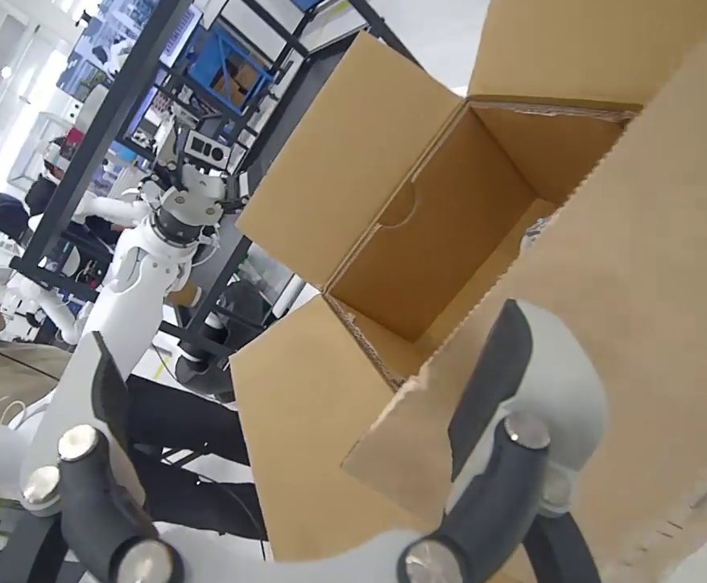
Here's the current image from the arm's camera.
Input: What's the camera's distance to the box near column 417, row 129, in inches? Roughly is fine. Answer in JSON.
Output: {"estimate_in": 15}
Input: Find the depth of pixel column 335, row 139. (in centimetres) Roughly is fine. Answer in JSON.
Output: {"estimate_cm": 38}
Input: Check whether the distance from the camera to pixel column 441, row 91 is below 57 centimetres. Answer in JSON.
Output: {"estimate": true}
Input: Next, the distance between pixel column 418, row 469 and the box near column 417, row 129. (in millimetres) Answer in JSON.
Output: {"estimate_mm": 319}
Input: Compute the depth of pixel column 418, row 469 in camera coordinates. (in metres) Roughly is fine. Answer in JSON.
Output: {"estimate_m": 0.15}
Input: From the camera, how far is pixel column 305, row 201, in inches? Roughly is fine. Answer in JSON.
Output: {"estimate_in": 15}
